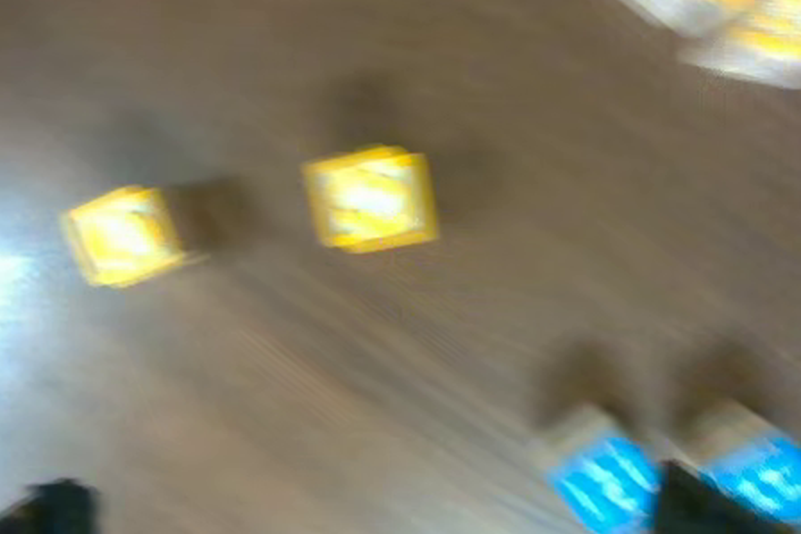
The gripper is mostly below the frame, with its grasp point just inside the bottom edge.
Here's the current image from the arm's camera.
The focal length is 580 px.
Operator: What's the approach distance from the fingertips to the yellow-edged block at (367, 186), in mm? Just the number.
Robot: 128
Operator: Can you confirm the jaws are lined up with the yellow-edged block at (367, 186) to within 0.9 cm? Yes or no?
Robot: No
